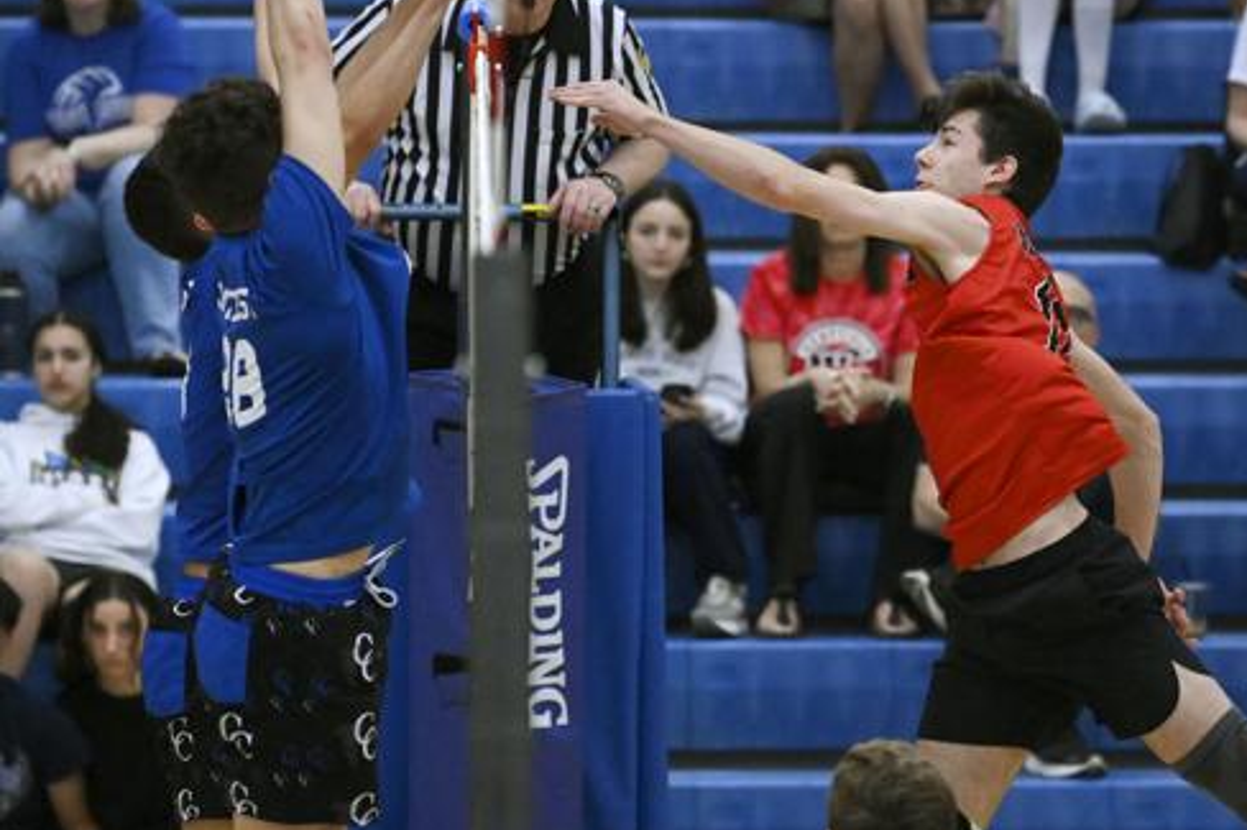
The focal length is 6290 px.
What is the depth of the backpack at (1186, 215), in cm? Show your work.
Endpoints: (1193, 145), (1193, 271)
Actual size ≈ 37.6 cm
Size in the image = 271 - 145 = 126 px
Distance from the camera = focal length * actual size / size in the image = 6290 * 37.6 / 126 = 1877.0 cm
